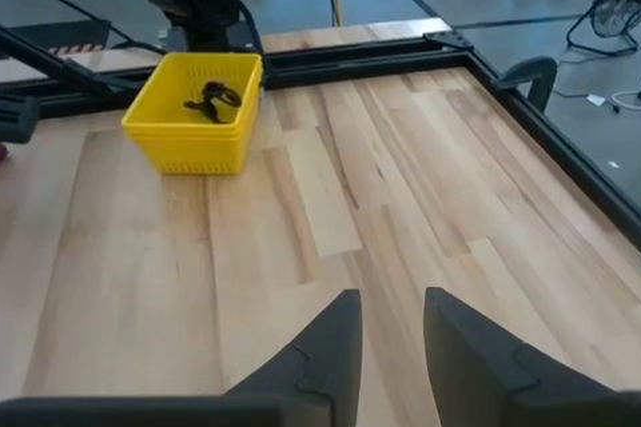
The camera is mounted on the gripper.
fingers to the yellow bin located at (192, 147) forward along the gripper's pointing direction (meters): 0.34
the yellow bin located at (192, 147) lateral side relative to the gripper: left
